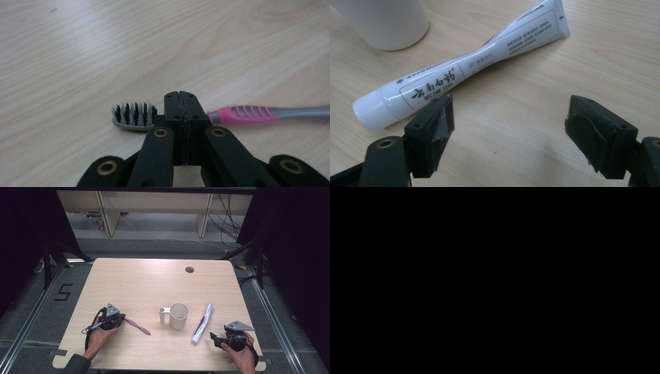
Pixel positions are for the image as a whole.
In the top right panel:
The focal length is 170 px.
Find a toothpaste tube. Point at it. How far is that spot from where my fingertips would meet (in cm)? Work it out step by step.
Where the fingertips would meet: pixel (508, 103), depth: about 11.2 cm
Toothpaste tube: pixel (458, 70), depth: about 12.7 cm
Ahead = object depth - fingertip depth = 12.7 - 11.2 = 1.5 cm
Right of the fingertips: about -3.6 cm
Down from the fingertips: about -2.4 cm
Straight-line distance = sqrt(ahead^2 + right^2 + down^2) = sqrt(1.5^2 + (-3.6)^2 + (-2.4)^2) = 4.6 cm
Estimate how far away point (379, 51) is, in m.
0.18
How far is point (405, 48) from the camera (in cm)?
17.8
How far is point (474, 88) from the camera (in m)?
0.15
